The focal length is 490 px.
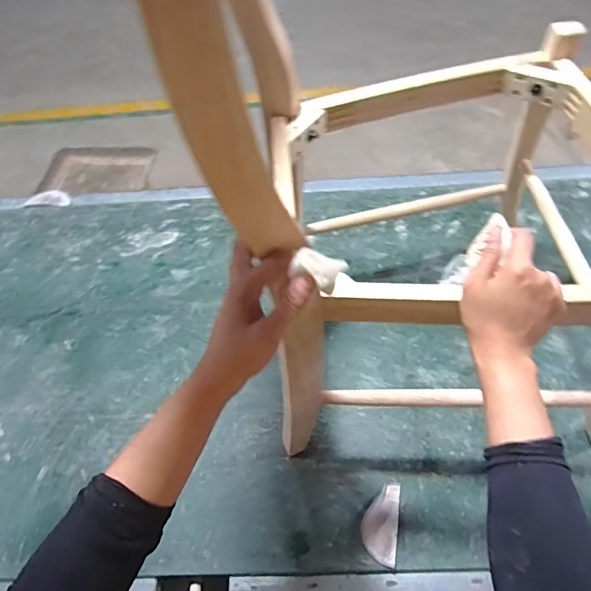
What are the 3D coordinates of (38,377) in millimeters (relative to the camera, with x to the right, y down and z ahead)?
(-490, 156, 930)

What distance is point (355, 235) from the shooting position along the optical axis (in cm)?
108.7

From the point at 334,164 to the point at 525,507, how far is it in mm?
2063

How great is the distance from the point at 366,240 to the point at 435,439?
0.454m

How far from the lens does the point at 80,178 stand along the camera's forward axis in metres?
1.754

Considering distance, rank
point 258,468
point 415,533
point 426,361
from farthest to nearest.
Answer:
point 426,361, point 258,468, point 415,533

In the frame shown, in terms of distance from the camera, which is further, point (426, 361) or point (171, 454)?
point (426, 361)

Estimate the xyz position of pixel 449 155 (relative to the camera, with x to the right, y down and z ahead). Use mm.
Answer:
(711, -649, 2254)

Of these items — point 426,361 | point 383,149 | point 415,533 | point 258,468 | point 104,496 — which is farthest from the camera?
point 383,149

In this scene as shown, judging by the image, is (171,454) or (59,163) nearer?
(171,454)

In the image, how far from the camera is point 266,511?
759 millimetres

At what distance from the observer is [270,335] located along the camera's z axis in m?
0.389

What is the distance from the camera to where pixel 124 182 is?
1.745 m

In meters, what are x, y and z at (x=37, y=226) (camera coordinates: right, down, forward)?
(-0.618, -0.166, 1.166)

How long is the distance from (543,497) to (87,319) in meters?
0.891

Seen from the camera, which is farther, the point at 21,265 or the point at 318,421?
the point at 21,265

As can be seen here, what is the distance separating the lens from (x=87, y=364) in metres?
0.936

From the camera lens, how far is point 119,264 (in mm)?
1075

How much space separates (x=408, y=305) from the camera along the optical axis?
502mm

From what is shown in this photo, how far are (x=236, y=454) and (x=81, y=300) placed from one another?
0.485 m

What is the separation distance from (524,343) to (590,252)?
0.745 meters

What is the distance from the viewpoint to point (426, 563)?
27.68 inches

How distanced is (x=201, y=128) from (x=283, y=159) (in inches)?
13.66
